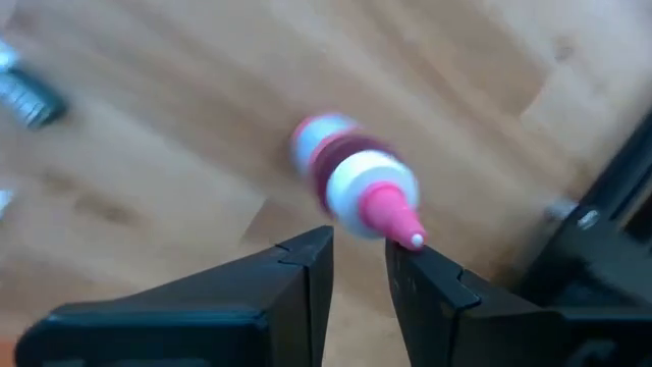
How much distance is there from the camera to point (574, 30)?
207 millimetres

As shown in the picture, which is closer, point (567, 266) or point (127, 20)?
point (127, 20)

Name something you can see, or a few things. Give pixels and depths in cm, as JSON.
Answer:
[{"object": "pink-capped bottle", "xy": [351, 184], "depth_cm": 10.4}]

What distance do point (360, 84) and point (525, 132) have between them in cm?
11.9

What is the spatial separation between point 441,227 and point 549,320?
0.641ft

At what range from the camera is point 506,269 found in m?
0.247

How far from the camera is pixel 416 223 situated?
3.48 inches

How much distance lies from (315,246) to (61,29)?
0.165 m

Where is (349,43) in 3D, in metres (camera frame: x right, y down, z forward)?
(0.010, -0.077, 0.182)

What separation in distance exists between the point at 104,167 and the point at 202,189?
50mm

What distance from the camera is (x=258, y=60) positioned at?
6.88 inches

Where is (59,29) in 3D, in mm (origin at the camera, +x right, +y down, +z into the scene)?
(-128, -72, 154)

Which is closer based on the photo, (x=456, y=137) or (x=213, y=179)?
(x=213, y=179)

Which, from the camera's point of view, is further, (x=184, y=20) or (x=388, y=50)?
(x=388, y=50)

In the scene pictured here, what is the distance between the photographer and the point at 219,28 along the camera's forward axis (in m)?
0.167

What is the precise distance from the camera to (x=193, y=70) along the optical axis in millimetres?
170

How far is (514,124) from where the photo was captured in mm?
216

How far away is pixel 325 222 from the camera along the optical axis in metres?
0.207
